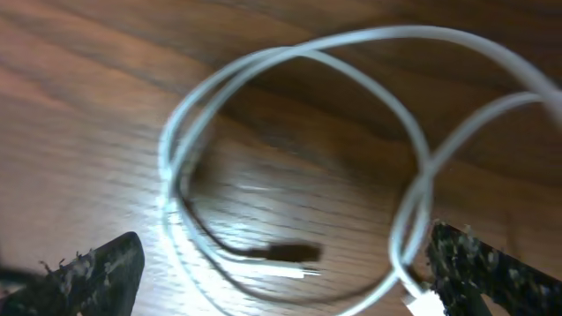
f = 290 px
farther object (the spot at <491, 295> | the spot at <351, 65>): the spot at <351, 65>
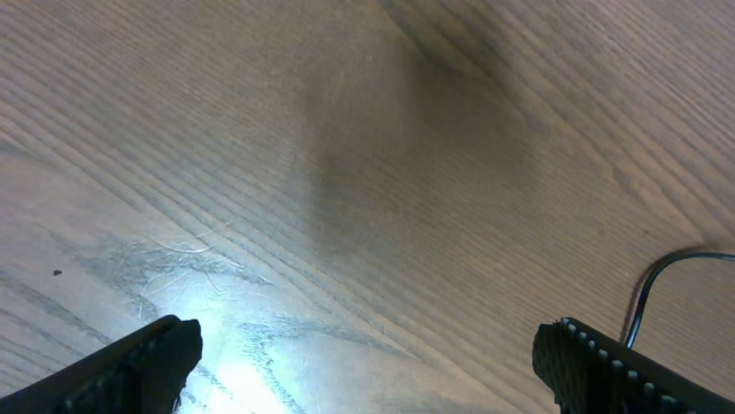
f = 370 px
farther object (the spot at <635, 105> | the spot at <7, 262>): the spot at <635, 105>
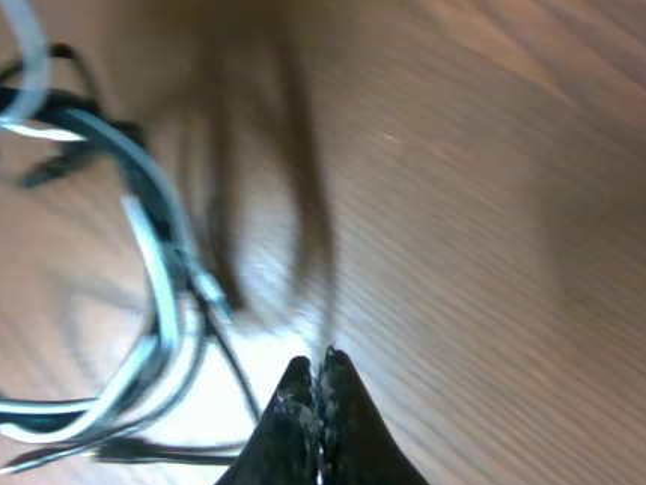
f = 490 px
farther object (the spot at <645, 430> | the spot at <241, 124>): the spot at <241, 124>
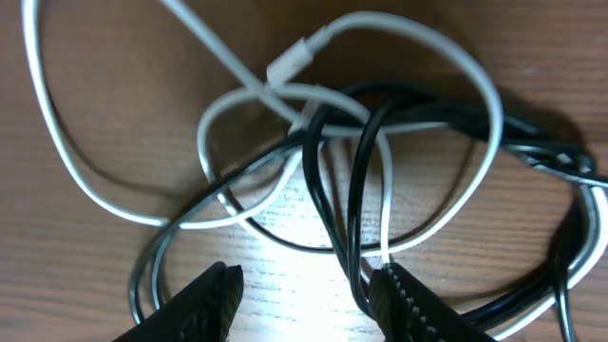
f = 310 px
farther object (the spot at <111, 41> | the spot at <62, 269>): the spot at <62, 269>
